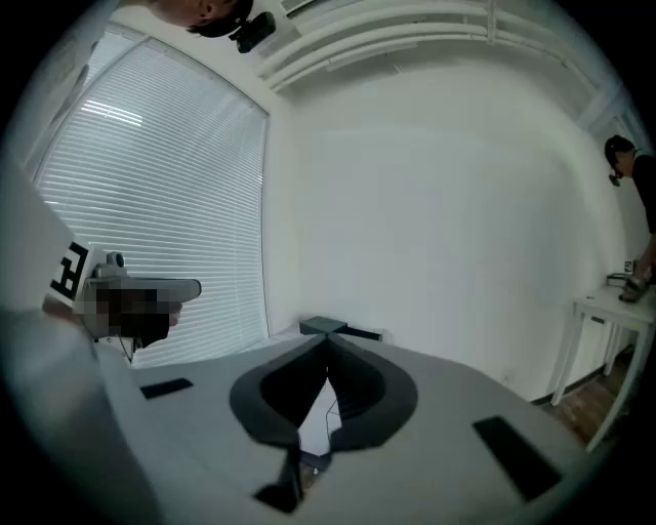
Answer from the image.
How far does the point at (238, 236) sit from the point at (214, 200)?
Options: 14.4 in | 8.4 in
8.4 in
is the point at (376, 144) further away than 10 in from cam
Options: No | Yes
Yes
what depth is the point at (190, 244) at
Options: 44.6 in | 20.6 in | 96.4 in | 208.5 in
20.6 in
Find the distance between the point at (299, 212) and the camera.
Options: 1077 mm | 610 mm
1077 mm
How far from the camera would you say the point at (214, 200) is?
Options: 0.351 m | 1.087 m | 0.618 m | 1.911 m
0.618 m
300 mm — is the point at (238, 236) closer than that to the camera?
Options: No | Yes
No
